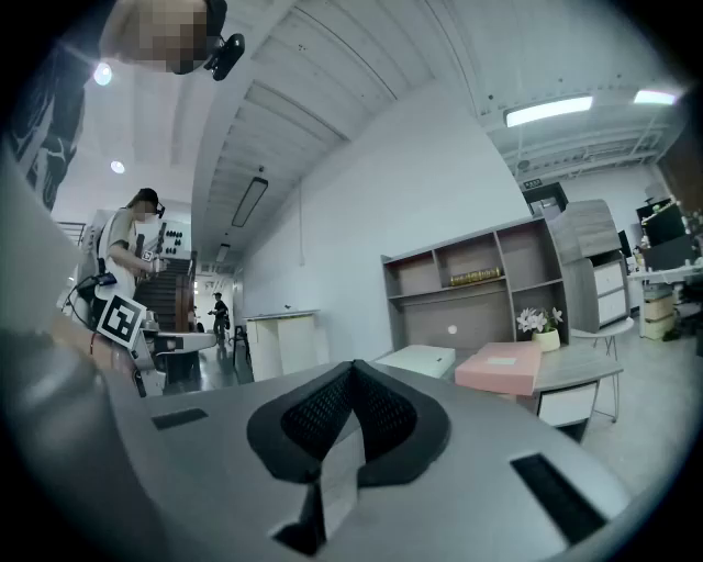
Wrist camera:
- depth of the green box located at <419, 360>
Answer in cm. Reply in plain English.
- Somewhere near 60.5 centimetres.
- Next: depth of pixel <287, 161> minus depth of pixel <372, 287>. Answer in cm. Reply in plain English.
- About 56.9 centimetres further away.
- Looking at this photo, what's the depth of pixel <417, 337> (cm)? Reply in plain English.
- Close to 94.5 centimetres.
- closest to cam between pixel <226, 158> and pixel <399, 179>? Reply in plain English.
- Pixel <399, 179> is nearer.
